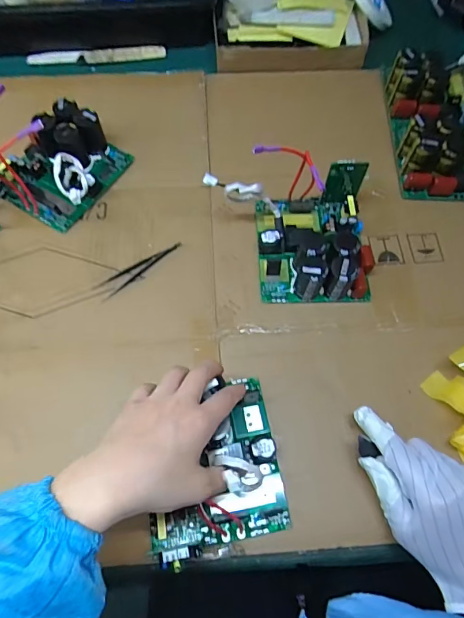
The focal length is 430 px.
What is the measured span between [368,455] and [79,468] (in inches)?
9.62

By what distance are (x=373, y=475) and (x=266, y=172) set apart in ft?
1.238

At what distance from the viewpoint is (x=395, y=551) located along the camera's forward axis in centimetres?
36.9

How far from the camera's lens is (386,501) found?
1.202ft

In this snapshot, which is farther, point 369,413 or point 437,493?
point 369,413

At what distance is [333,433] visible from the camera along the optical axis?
42.4cm

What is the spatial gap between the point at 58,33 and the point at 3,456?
59.7 cm

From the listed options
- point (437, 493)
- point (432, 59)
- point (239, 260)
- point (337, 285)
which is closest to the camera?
point (437, 493)

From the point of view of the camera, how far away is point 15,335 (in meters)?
0.450

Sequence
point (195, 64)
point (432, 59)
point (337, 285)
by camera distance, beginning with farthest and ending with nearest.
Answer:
1. point (195, 64)
2. point (432, 59)
3. point (337, 285)

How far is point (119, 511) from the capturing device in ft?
0.857

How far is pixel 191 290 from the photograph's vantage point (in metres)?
0.484

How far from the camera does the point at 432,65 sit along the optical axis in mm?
575

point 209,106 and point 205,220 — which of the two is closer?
point 205,220

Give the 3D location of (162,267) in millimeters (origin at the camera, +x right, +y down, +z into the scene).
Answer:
(-79, -47, 494)

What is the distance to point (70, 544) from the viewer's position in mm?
242

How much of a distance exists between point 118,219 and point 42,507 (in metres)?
0.355

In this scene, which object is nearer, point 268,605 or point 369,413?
point 369,413

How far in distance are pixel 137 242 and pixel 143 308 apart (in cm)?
8.8

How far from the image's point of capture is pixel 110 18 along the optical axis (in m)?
0.640

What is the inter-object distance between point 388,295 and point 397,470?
193 millimetres

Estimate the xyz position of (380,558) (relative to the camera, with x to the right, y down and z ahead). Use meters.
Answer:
(0.129, 0.219, 0.378)

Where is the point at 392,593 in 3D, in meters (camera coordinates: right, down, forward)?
(0.173, 0.306, 0.464)
